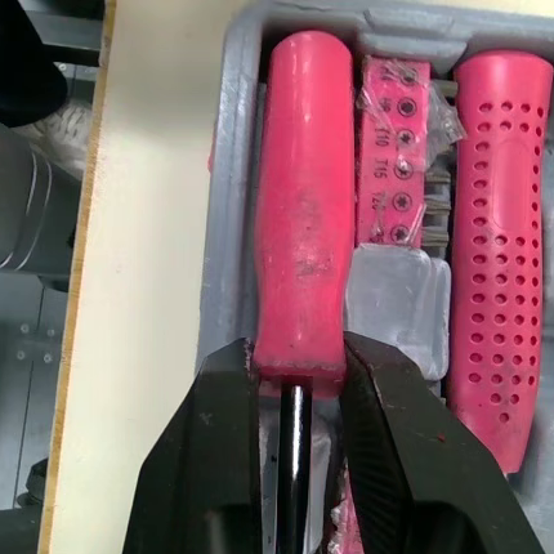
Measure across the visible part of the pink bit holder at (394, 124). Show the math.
Real size ≈ 4.5 cm
Edges: (385, 243), (399, 59)
Size in the image = sqrt((399 - 385)^2 + (243 - 59)^2) = 185 px
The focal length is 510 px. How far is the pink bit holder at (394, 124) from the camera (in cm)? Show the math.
Depth = focal length * real size / size in the image = 510 * 4.5 / 185 = 12.4 cm
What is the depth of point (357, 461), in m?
0.08
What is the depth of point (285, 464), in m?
0.09
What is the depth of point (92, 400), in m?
0.14
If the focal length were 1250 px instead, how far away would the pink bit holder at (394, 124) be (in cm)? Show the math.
Depth = focal length * real size / size in the image = 1250 * 4.5 / 185 = 30.4 cm
